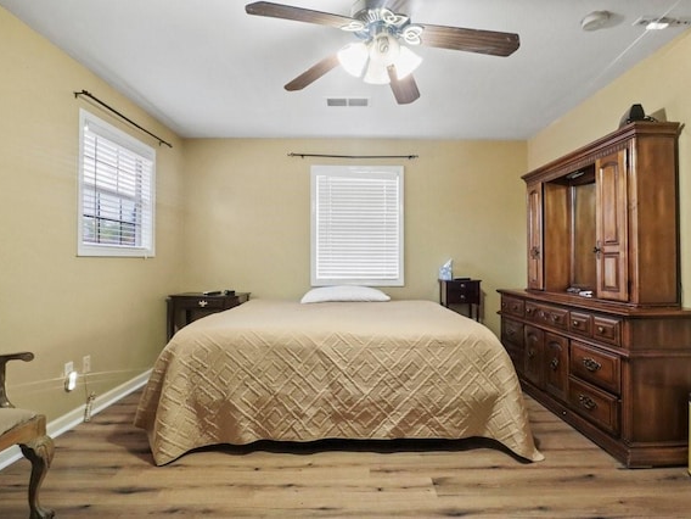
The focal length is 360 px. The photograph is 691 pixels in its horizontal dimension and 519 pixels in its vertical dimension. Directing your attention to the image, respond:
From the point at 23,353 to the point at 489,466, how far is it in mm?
2395

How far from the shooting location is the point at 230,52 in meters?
2.44

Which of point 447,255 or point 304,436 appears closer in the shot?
point 304,436

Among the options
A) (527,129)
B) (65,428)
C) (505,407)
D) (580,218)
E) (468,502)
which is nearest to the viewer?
(468,502)

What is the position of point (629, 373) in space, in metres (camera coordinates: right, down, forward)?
(1.57, 0.63, 1.92)

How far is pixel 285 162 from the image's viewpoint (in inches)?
161

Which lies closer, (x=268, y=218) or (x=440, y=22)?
(x=440, y=22)

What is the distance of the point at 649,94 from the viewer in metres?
2.37

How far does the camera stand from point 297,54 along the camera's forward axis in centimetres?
243

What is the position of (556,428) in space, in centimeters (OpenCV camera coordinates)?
(146, 117, 242)

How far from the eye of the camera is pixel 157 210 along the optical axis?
3702 mm

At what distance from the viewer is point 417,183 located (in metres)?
4.06

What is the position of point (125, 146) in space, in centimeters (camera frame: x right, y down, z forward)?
(-189, -97, 319)

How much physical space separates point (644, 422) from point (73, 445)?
337 cm

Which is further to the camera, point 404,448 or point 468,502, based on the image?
point 404,448

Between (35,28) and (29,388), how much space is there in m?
2.19

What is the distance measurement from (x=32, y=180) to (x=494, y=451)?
3.27 metres

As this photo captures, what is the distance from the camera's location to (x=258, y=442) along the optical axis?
7.48 feet

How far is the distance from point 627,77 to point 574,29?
826mm

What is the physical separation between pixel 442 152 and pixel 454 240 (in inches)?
39.8

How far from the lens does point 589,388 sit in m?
2.22

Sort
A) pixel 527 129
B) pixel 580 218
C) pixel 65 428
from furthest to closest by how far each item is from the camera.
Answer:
1. pixel 527 129
2. pixel 580 218
3. pixel 65 428

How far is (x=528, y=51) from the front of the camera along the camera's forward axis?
233 centimetres
